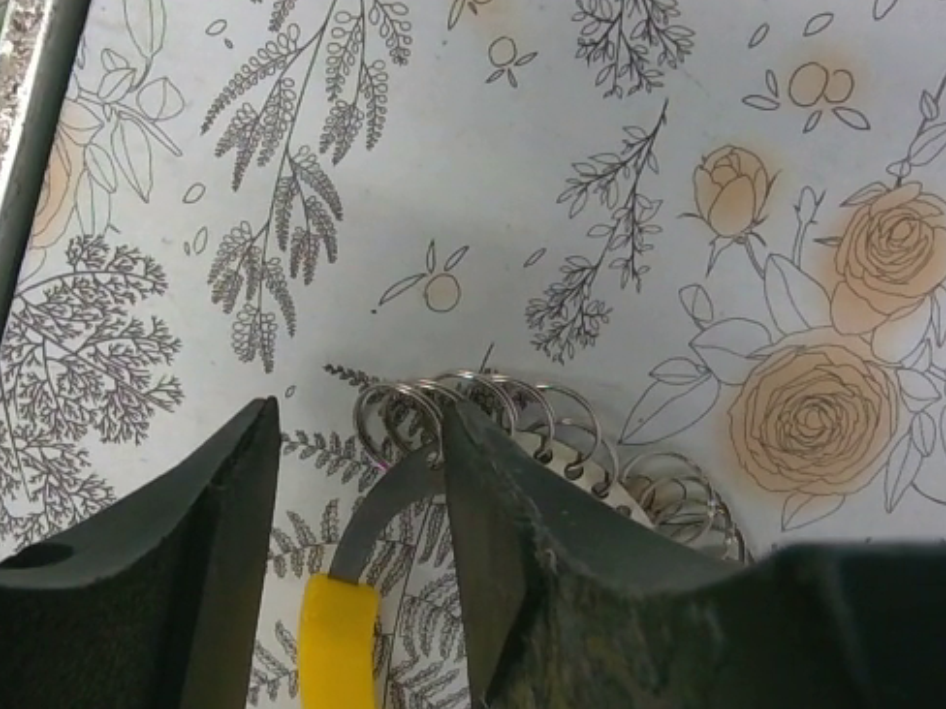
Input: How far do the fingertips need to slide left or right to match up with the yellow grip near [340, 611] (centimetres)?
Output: Left by 0.5 centimeters.
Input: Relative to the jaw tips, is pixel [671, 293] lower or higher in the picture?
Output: Higher.
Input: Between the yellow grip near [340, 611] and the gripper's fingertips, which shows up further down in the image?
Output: The yellow grip near [340, 611].
